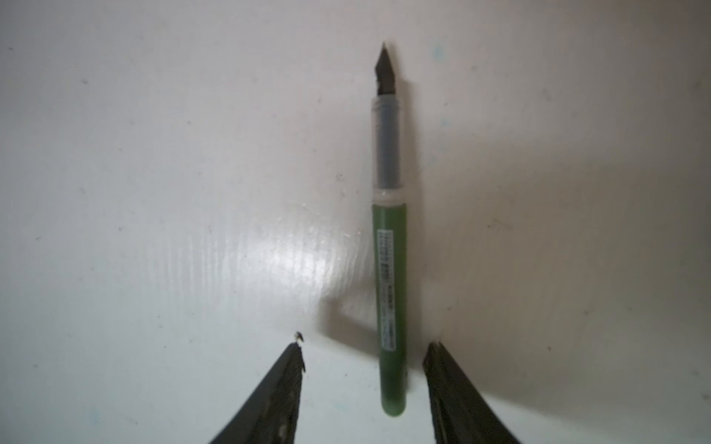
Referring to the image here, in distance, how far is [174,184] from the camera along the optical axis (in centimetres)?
10.4

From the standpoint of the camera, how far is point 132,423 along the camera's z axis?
147mm

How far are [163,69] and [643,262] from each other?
0.176 m

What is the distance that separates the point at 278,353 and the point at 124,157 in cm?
10.5

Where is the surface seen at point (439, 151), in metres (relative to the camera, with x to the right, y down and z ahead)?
(0.025, -0.020, 0.082)

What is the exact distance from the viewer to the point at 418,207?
8.7 cm

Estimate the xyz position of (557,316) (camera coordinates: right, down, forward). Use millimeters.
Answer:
(67, 33, 86)

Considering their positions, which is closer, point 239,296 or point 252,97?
point 252,97

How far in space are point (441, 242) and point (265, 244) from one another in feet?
0.228

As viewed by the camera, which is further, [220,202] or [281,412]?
[220,202]

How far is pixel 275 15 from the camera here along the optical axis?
0.082 m

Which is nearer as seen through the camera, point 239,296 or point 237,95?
point 237,95

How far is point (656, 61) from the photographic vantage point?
6.6cm

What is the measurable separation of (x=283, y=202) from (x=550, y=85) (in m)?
0.093

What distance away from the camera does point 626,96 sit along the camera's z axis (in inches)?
2.71

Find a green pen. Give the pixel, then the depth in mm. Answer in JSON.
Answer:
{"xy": [389, 288], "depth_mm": 86}

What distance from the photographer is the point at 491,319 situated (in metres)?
0.091

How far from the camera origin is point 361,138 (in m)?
0.086
